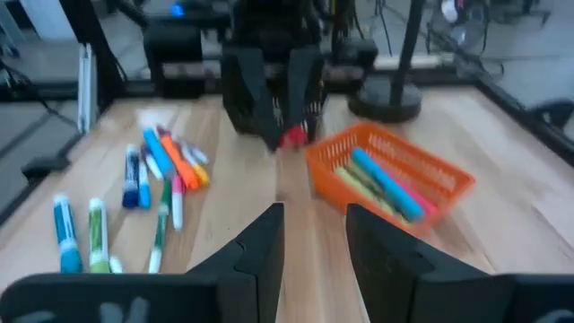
Q1. Give me the depth of the point at (483, 101). I need it in meters. Use a full sentence.
A1. The point at (483, 101) has a depth from the camera of 0.535 m.

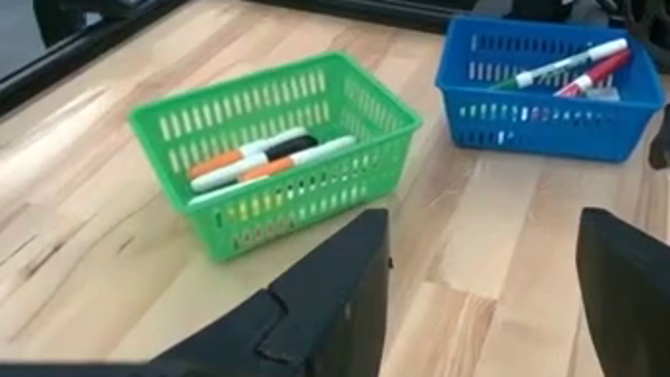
Q2. Give me the depth of the point at (116, 217). I need it in meters. Use a full sentence.
A2. The point at (116, 217) has a depth from the camera of 0.419 m.

